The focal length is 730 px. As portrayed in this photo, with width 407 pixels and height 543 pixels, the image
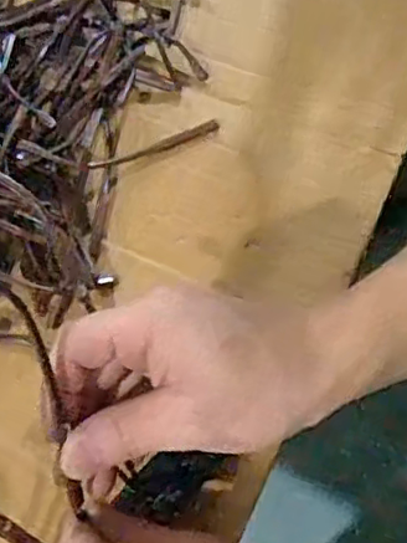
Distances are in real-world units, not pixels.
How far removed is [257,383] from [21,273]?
0.18 metres

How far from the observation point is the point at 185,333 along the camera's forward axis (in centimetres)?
30.4

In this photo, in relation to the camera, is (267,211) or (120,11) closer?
(267,211)

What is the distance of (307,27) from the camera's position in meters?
0.55

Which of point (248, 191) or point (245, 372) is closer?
point (245, 372)

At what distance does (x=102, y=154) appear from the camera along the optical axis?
0.47 metres

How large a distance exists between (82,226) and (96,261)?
2.4 centimetres

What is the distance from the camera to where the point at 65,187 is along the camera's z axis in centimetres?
45.4

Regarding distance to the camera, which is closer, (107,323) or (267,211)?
(107,323)

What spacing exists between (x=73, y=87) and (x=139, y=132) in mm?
56

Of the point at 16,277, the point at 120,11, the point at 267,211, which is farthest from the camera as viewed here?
the point at 120,11

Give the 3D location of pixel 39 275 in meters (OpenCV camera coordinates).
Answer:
(-0.098, 0.002, 0.431)

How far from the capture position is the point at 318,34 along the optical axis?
549 mm

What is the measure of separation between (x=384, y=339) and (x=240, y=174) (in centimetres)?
19.4

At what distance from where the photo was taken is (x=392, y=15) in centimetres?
55.7

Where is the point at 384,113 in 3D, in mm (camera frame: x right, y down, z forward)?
(124, -109, 506)

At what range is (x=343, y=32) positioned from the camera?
55.0 cm

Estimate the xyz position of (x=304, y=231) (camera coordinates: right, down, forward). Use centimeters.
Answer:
(6.3, -2.6, 46.8)

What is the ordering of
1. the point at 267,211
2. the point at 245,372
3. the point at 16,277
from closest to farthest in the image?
the point at 245,372 → the point at 16,277 → the point at 267,211

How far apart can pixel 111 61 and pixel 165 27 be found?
0.180 feet

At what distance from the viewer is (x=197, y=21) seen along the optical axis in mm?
530

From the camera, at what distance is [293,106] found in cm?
50.8

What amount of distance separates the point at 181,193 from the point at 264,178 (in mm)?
56
